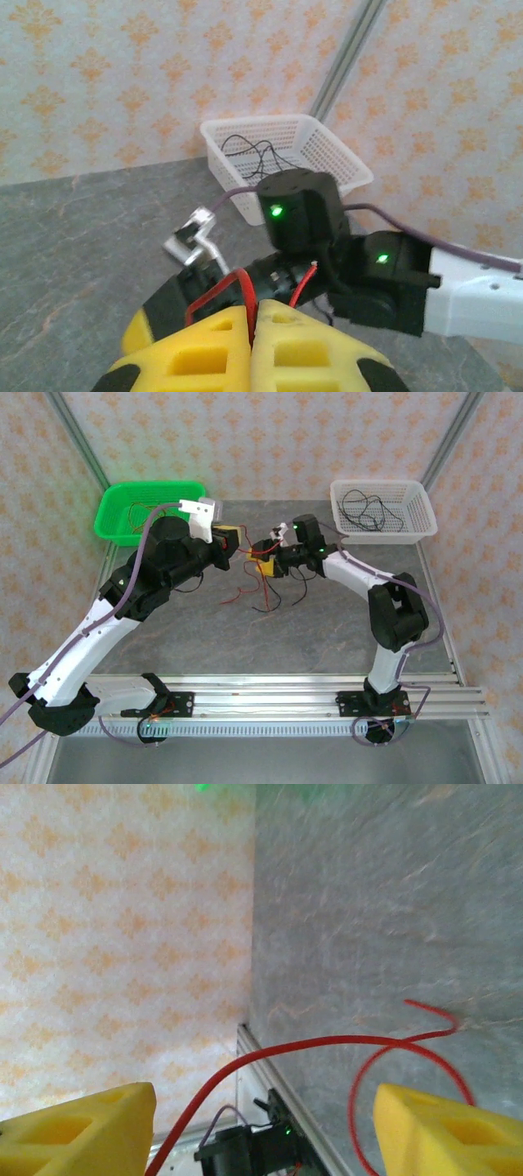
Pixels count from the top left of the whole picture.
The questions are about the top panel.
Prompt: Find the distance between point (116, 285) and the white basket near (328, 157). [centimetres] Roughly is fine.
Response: roughly 58 cm

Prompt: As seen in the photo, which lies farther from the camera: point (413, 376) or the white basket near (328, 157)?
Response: The white basket near (328, 157), by depth.

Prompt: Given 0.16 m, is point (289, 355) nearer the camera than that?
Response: yes

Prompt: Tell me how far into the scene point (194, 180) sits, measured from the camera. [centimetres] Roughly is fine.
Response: It's roughly 75 cm from the lens.

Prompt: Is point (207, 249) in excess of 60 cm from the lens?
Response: no

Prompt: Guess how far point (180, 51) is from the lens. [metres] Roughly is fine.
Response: I'd say 0.60 m.

